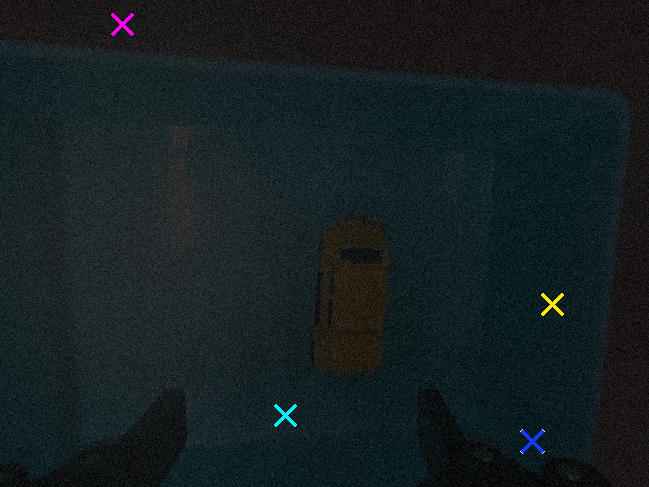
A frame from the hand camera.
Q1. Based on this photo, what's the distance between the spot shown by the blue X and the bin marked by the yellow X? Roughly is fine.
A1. 9 cm

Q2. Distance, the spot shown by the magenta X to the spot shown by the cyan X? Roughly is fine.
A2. 28 cm

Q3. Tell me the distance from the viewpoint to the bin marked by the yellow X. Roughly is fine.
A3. 24 cm

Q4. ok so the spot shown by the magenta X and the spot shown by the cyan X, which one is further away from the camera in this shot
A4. the spot shown by the cyan X

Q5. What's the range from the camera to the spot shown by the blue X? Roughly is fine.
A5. 25 cm

